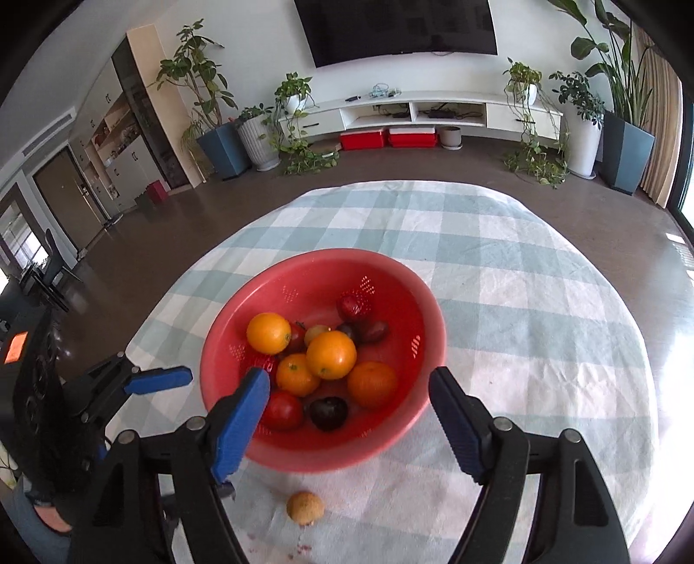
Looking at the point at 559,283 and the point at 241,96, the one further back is the point at 241,96.
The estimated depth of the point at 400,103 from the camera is 61.0 in.
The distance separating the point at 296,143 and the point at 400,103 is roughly 33.2 in.
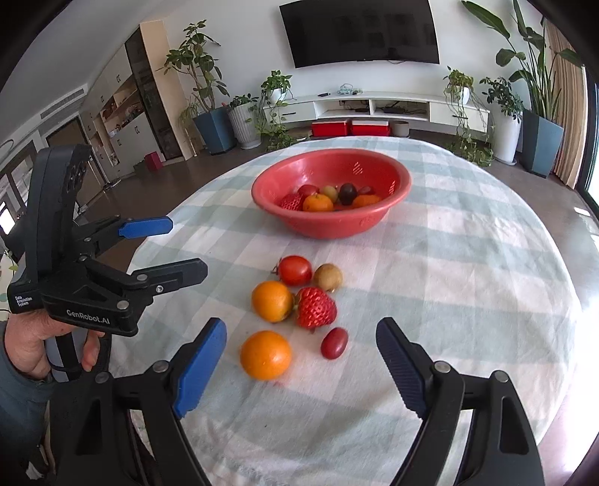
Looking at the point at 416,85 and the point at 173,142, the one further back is the point at 173,142.
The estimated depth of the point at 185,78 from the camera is 79.4 in.
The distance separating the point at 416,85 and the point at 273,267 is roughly 87.9 in.
